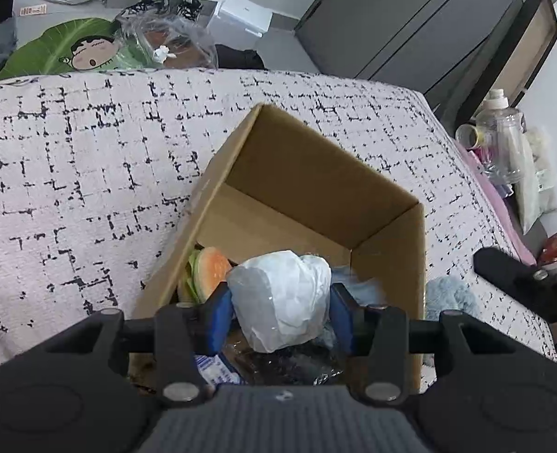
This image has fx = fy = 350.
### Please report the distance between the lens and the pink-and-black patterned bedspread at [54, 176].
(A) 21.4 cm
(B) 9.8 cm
(A)

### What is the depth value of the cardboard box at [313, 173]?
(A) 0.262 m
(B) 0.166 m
(A)

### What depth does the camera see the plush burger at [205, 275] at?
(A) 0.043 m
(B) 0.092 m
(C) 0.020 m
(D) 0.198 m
(D)

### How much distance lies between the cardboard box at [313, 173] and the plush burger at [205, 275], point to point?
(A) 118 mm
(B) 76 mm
(A)

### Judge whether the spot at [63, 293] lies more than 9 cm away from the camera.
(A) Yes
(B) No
(A)

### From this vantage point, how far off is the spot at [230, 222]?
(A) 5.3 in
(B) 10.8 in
(B)

